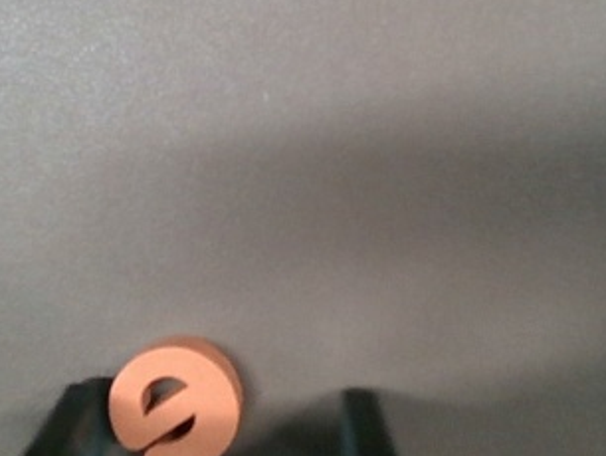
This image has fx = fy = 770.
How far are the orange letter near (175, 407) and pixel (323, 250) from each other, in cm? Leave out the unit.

4.2

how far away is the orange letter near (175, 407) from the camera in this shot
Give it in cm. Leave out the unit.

15.2

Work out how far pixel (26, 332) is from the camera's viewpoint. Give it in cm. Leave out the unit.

15.7

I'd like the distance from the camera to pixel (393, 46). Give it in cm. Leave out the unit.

14.7

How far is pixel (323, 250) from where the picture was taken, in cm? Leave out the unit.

15.3

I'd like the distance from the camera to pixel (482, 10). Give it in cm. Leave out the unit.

14.5

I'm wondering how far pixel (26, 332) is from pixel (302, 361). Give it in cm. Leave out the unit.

5.7

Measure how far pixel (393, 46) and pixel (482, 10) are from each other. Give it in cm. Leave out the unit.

1.8

